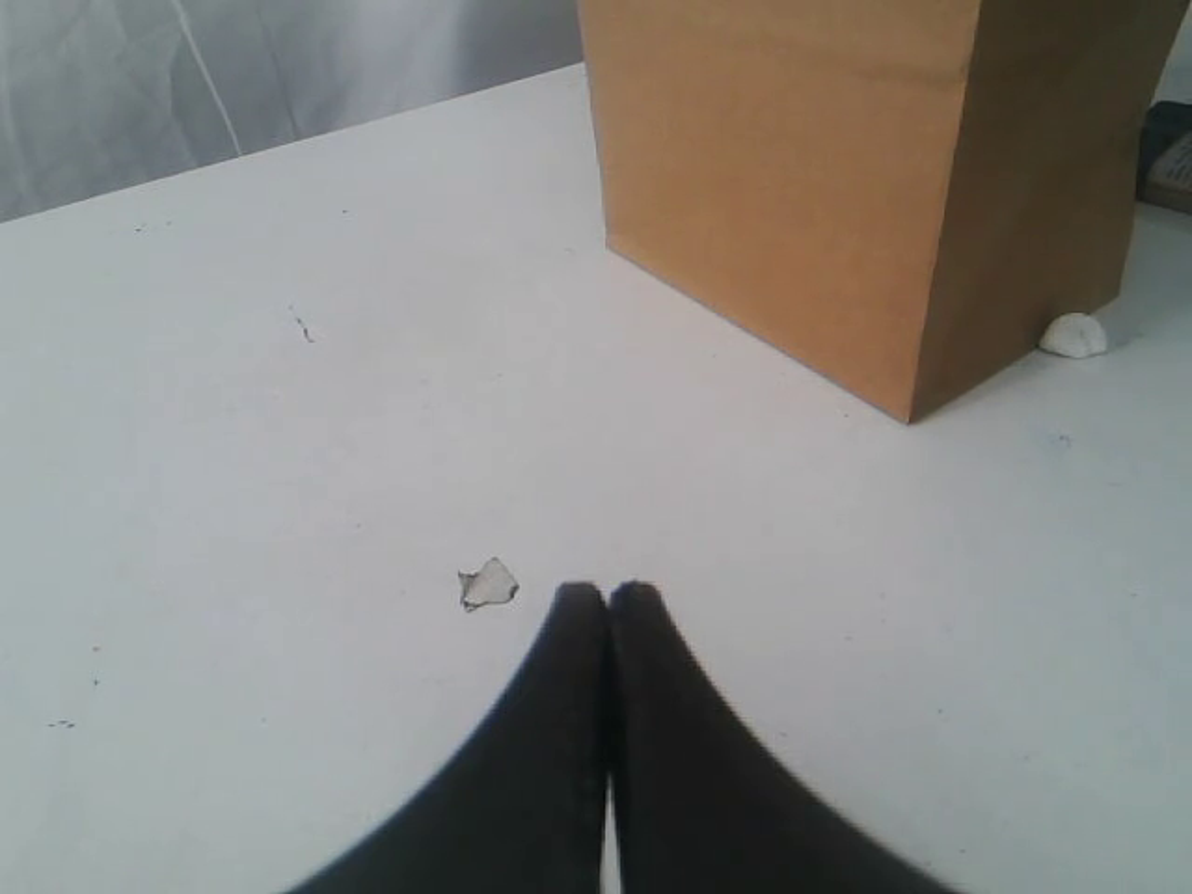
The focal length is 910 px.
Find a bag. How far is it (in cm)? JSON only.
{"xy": [883, 181], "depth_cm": 31.1}
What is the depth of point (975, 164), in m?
0.297
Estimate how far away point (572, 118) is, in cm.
66.8
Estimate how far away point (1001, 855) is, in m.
0.230
